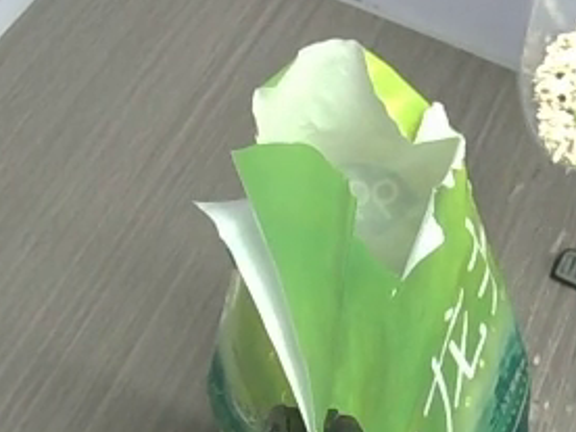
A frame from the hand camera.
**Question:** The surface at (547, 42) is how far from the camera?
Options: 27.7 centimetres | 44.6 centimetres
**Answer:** 27.7 centimetres

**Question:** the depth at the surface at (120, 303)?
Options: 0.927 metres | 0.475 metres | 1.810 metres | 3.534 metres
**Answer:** 0.475 metres

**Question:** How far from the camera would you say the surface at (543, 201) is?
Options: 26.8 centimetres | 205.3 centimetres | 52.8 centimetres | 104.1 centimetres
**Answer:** 52.8 centimetres

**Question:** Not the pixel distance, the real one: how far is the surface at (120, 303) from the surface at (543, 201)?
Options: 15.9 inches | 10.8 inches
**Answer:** 10.8 inches

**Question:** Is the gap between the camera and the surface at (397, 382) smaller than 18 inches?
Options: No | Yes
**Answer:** Yes

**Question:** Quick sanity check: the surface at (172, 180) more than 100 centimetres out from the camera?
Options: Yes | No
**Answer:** No

